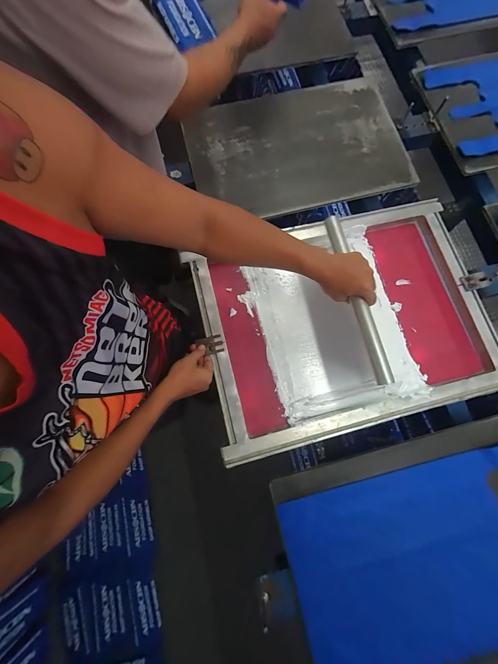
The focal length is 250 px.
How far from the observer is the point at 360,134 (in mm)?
725

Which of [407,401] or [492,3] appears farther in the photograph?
[492,3]

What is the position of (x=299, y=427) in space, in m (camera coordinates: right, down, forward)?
(0.103, 0.193, 0.501)

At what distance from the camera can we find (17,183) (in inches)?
6.50

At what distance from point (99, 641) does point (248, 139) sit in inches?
81.32

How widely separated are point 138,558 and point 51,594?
0.348m

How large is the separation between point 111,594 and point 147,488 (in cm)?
47.3

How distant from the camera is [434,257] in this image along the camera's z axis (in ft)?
2.057

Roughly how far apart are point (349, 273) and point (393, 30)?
102.2 cm

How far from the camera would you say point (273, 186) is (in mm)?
686

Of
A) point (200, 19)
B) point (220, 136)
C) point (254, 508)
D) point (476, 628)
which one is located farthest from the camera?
point (254, 508)

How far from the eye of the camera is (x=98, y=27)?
1.032ft

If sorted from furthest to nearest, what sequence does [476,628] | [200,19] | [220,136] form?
[200,19], [220,136], [476,628]

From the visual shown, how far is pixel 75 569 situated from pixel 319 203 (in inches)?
71.19

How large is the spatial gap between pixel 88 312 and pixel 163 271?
91.8 centimetres

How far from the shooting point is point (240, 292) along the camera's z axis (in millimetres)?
589

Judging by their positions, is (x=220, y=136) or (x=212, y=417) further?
(x=212, y=417)

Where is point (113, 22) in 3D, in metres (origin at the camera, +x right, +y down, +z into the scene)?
(-0.174, -0.399, 0.319)

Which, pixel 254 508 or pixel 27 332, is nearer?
pixel 27 332

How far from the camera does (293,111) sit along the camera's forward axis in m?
0.717

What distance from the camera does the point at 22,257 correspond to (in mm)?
174

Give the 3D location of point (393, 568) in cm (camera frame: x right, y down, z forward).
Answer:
(29.1, 47.4, 49.7)

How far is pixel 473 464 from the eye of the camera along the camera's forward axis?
1.724 feet
